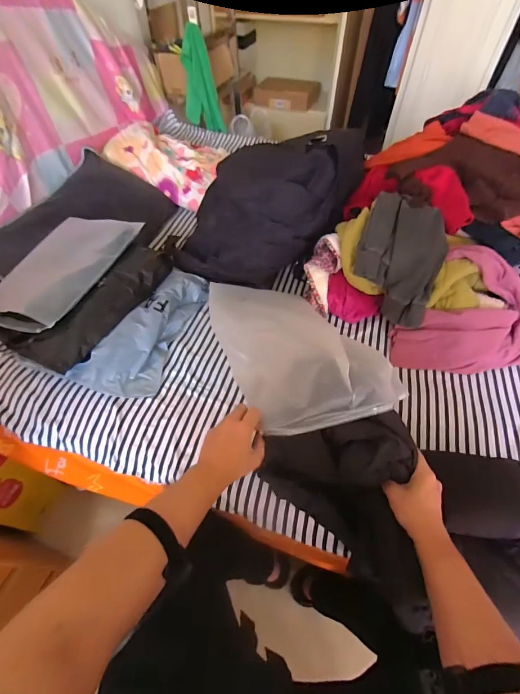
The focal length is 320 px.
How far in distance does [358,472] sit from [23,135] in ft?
4.252

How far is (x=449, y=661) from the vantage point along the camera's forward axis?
1.086 ft

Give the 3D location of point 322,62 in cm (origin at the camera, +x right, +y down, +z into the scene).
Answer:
(38.4, -174.0, 197.0)

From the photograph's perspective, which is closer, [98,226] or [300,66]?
[98,226]

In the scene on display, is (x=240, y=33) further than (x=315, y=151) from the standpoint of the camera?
Yes

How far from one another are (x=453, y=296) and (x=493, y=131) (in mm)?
452

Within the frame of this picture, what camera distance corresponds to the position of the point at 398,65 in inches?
62.56

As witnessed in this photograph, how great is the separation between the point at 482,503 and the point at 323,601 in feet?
1.728

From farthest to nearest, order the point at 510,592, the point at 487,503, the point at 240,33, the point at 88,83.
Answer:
the point at 240,33
the point at 88,83
the point at 487,503
the point at 510,592

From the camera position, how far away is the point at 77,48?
1046mm

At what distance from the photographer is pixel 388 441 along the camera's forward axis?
46.5cm

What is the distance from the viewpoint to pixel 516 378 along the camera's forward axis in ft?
2.513

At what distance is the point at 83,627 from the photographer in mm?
264

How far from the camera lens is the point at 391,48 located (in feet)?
5.167

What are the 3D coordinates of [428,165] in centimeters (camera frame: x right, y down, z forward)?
(45.4, -48.9, 86.7)

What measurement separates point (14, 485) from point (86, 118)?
47.78 inches

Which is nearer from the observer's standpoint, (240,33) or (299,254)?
(299,254)

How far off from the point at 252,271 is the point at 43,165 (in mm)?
796

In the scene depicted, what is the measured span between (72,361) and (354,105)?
2052 millimetres

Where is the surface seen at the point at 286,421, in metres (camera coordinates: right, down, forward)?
(0.044, 0.123, 0.534)

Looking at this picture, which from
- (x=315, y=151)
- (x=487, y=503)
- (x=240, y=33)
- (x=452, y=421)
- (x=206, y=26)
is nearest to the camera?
(x=487, y=503)

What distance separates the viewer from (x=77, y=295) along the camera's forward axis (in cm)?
75.8

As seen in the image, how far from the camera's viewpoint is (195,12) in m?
1.240
